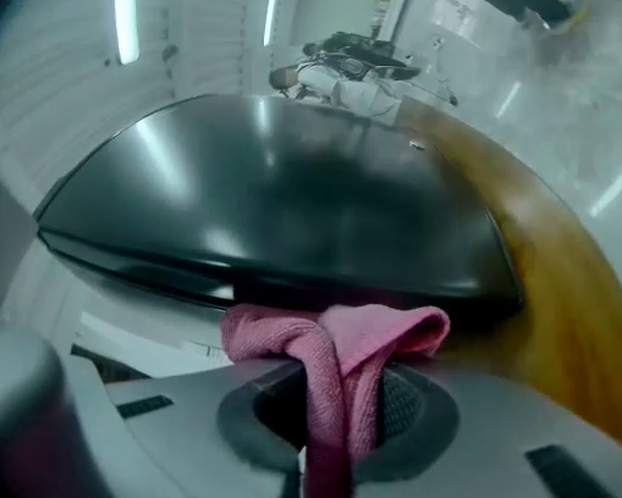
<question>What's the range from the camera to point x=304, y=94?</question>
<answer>About 135.0 centimeters</answer>
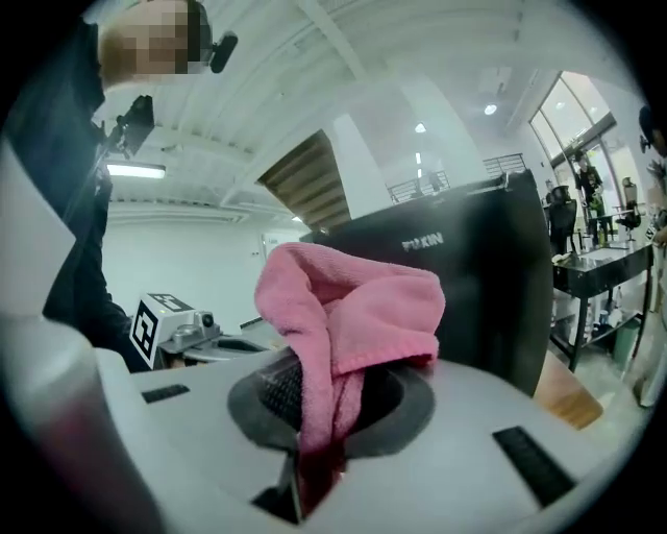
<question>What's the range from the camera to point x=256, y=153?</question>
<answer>About 175.7 centimeters</answer>
